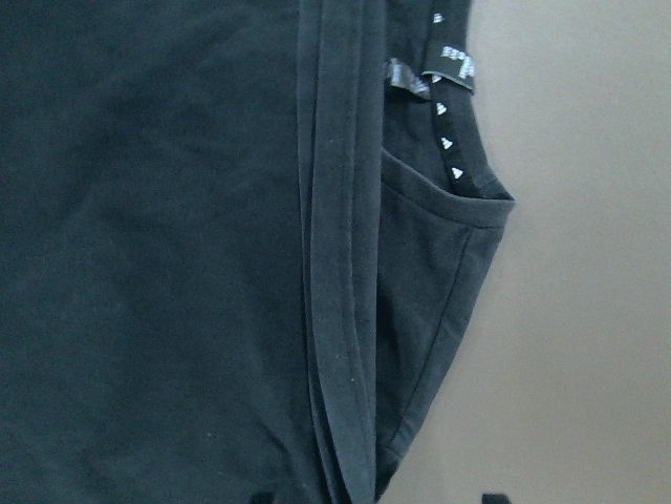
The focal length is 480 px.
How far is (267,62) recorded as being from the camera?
276 millimetres

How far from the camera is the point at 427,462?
0.253 meters

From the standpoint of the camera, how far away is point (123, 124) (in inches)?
10.35

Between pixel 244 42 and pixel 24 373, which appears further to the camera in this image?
pixel 244 42

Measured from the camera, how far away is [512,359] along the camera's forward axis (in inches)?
10.37

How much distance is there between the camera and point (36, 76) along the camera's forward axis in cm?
26.5

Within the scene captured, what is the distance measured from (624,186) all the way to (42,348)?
0.327 metres

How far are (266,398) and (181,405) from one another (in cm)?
4.2

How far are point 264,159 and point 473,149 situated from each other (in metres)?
0.117

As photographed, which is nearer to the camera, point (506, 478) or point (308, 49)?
point (506, 478)

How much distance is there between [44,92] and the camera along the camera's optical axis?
0.263 meters

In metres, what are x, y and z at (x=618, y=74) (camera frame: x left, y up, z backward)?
(-0.169, 0.106, -0.291)

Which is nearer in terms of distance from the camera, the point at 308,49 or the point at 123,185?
the point at 123,185

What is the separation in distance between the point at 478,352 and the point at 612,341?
76 millimetres

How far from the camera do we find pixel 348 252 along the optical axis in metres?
0.253

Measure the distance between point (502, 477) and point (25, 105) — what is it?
323 millimetres

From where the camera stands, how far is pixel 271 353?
247 millimetres

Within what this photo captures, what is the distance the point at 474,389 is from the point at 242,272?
0.453ft

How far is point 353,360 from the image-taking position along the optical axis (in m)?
0.245

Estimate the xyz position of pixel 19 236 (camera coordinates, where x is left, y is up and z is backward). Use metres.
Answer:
(0.164, 0.007, -0.250)

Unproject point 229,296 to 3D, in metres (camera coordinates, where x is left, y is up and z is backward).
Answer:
(0.056, -0.024, -0.250)
